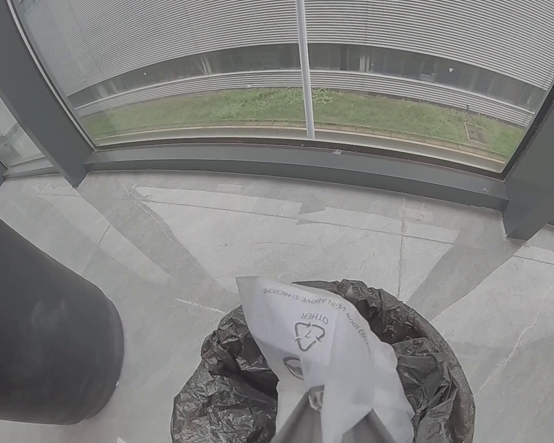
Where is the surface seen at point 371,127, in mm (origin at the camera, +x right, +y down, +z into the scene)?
(214, -228, 542)

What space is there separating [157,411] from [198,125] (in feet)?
2.30

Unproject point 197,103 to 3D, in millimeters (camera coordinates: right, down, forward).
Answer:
(-221, -317, 645)

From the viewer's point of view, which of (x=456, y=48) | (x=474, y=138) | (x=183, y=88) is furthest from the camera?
(x=183, y=88)

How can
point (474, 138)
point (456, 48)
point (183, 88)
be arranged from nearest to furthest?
point (456, 48) < point (474, 138) < point (183, 88)

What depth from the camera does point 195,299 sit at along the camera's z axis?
48.2 centimetres

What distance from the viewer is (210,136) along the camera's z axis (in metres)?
0.72

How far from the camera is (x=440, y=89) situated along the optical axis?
16.13 inches

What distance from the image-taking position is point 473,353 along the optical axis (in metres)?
0.31

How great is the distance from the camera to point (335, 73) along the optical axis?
0.48 m

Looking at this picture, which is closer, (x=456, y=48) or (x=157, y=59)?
(x=456, y=48)

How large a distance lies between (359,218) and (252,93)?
0.39 meters

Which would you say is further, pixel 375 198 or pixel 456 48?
pixel 375 198

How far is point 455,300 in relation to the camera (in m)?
0.37

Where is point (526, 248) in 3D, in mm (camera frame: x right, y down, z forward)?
(579, 42, 392)

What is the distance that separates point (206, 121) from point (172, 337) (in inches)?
21.86

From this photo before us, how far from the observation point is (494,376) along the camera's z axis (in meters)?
0.27

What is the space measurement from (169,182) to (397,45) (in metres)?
0.67

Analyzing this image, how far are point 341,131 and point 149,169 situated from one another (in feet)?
2.01

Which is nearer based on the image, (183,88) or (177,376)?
(177,376)

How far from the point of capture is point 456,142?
0.47 m

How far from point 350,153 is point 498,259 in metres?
0.43

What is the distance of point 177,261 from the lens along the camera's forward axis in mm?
547
